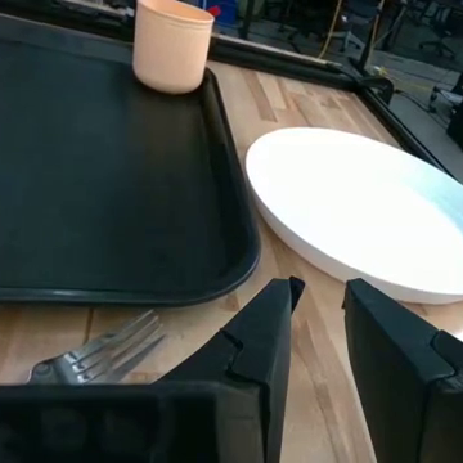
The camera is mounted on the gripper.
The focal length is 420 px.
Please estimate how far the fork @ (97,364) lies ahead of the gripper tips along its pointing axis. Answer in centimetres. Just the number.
7.9
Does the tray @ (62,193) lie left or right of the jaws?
left
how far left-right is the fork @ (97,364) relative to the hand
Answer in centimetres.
left by 10.8
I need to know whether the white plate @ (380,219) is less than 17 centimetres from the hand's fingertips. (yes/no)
no
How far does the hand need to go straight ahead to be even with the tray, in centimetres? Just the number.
21.4
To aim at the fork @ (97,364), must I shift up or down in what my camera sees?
down
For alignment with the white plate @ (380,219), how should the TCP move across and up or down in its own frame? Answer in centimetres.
right by 8.1, down by 8.0
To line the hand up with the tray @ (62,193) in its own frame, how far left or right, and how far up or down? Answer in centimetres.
left by 18.5, down by 2.9
